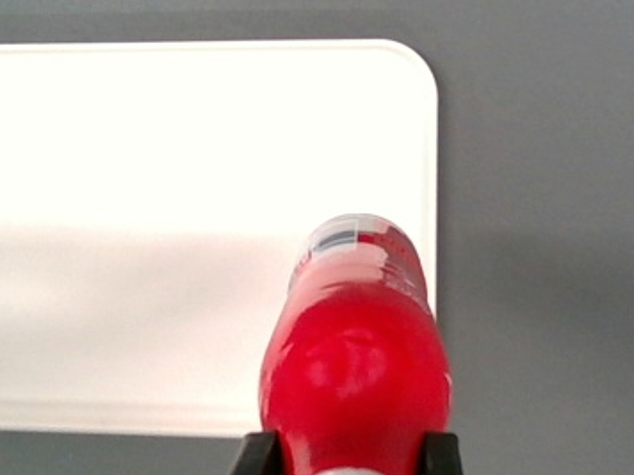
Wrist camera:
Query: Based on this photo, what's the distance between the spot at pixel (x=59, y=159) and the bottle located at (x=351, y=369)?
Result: 37 cm.
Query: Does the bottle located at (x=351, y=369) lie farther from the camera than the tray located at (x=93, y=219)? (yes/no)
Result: No.
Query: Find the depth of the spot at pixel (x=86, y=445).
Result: 52 cm.
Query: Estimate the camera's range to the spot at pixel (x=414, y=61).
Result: 42 cm.
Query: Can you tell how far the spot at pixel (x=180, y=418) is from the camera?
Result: 51 cm.
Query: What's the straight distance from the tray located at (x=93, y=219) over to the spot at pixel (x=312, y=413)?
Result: 36 cm.
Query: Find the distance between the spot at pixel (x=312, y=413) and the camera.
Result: 16 cm.
